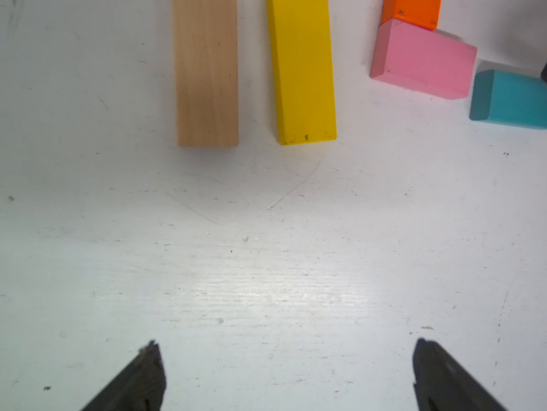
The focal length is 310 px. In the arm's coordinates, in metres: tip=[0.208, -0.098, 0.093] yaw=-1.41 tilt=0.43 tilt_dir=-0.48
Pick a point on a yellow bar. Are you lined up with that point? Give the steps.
Yellow bar: at (299, 44)
Where the gripper would land: (257, 260)
Error right in the image ≈ 0.022 m
Error up in the image ≈ 0.108 m
Image right, in the arm's axes = (cos(yaw), sin(yaw)) = (cos(-1.41), sin(-1.41)) = (0.160, -0.987)
Image up, in the arm's axes = (-sin(yaw), cos(yaw)) = (0.987, 0.160)
Move = error right * image right + error up * image up = 0.022 * (0.160, -0.987) + 0.108 * (0.987, 0.160) = (0.110, -0.004) m
Goal = tip + move = (0.208, -0.098) + (0.110, -0.004) = (0.318, -0.102) m
Length of the move = sqrt(0.110^2 + (-0.004)^2) = 0.110 m
Lined up (within 0.02 m)? 0.110 >= 0.02, so no
